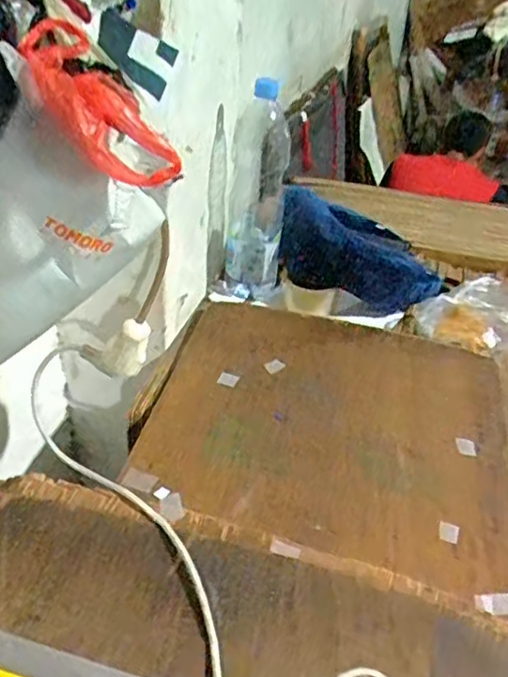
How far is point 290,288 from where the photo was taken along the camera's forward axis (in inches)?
40.76

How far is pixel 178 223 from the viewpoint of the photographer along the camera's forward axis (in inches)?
36.34

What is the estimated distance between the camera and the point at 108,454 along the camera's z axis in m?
1.091

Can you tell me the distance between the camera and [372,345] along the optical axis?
94.5cm

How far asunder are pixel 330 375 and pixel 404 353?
5.24 inches

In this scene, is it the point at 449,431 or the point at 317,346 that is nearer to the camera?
the point at 449,431

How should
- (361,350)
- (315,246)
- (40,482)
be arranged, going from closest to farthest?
1. (40,482)
2. (361,350)
3. (315,246)

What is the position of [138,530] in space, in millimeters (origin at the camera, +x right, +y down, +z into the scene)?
(-120, 200, 670)

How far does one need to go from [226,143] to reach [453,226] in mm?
552

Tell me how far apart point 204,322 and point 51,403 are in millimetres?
283

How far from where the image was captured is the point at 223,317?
101.0 centimetres

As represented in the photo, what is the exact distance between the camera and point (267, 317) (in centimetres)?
100.2

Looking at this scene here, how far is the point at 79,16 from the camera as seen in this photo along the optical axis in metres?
0.467

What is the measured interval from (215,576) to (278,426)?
221 millimetres

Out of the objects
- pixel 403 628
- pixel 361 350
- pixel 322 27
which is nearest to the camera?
pixel 403 628

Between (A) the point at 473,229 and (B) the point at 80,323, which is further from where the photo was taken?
(A) the point at 473,229

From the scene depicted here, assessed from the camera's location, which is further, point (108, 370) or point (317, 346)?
point (317, 346)

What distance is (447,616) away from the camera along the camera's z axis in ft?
1.982

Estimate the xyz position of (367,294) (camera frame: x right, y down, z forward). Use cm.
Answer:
(18.7, -7.3, 104.9)

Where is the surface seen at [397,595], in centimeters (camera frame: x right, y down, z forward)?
(14.1, 25.3, 62.1)

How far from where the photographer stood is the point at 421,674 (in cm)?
56.2

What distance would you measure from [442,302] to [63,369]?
60.2cm

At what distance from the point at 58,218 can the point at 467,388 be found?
63.9cm
